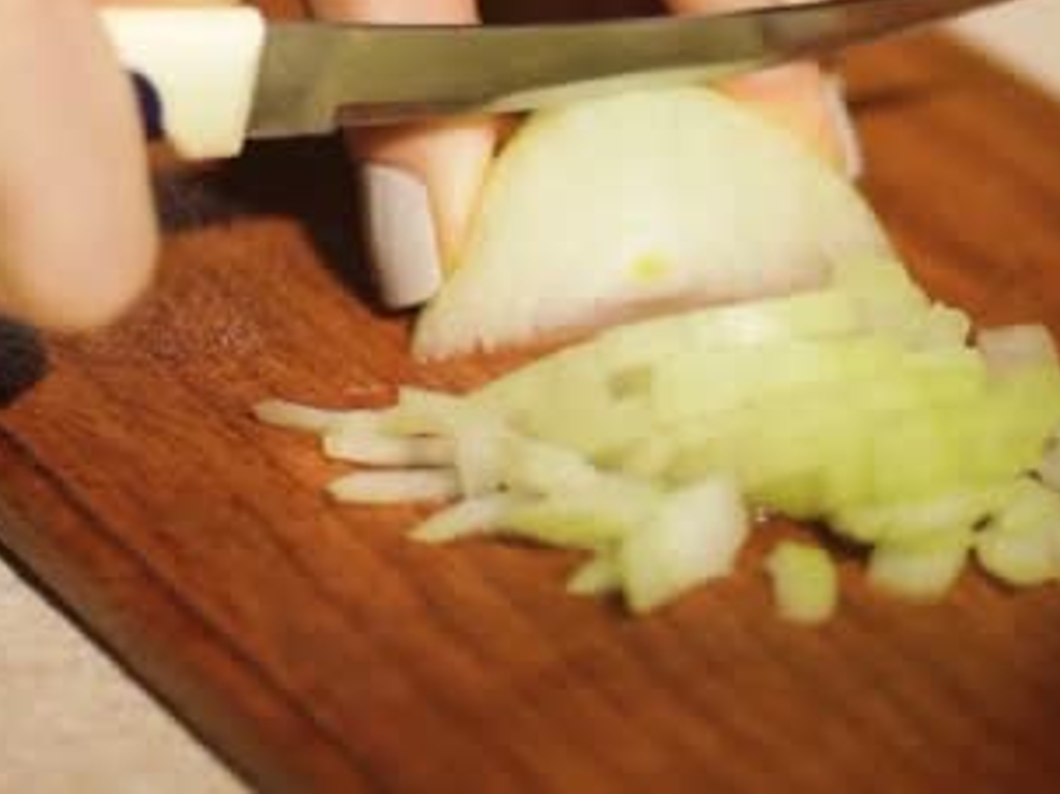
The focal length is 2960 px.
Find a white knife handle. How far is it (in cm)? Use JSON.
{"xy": [190, 71], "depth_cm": 41.1}
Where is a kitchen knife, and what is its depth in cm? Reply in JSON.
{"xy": [481, 61], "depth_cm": 44.4}
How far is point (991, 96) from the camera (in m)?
0.56
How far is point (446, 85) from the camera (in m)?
0.44
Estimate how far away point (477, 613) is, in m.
0.41
